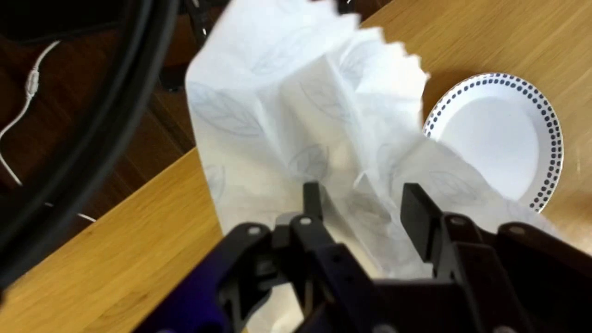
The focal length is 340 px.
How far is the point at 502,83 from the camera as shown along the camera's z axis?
541mm

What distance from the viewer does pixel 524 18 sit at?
55.8 cm

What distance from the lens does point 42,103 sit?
3.780 ft

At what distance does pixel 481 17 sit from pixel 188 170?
519 millimetres

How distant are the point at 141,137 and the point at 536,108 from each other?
118.7cm

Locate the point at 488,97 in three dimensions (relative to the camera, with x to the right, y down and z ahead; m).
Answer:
(0.307, -0.113, 0.551)

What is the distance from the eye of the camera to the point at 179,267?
491 mm

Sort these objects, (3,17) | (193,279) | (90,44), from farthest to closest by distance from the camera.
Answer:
(90,44) → (3,17) → (193,279)

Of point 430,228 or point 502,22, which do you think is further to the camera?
point 502,22

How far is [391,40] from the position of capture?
0.524 meters

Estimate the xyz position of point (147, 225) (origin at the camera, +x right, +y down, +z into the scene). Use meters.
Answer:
(-0.214, 0.082, 0.482)

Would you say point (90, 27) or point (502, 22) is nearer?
point (90, 27)

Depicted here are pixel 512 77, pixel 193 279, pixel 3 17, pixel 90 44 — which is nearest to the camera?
pixel 193 279

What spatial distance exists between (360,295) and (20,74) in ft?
4.765

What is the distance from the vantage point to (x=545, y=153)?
57.2 cm

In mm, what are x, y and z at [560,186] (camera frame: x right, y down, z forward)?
(462, 34, 598)

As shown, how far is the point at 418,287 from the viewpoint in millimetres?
90

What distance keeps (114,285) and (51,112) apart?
0.969 metres

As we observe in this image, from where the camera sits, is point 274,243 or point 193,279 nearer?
point 193,279

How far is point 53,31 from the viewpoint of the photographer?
0.357 meters

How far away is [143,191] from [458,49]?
529mm

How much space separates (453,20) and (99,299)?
2.209 feet

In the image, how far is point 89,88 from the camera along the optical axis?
1.178 meters
